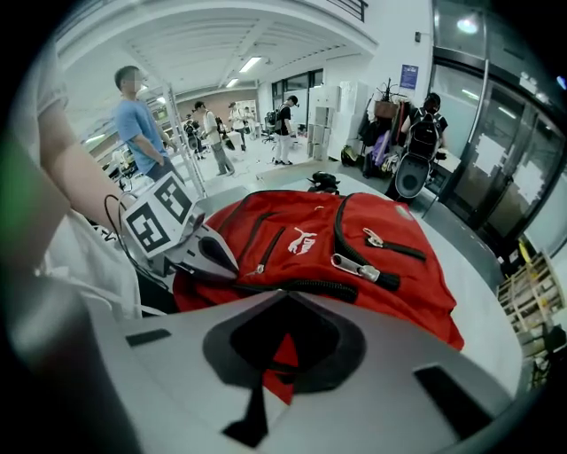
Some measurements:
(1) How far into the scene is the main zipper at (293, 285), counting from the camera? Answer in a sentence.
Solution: From the viewpoint of this photo, the main zipper at (293, 285) is 14.0 cm away.
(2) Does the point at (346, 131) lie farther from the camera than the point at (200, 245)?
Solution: Yes.
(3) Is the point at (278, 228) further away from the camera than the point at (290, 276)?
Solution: Yes.
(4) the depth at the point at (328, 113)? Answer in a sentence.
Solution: The distance from the camera to the point at (328, 113) is 226.9 cm.
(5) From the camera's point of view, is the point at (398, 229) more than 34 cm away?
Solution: No.
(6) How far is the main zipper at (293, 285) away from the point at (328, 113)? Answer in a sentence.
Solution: Measured point to point, the main zipper at (293, 285) and the point at (328, 113) are 333.2 cm apart.
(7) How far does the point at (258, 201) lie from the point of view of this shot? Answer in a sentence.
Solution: The estimated depth of the point at (258, 201) from the camera is 33.3 cm.
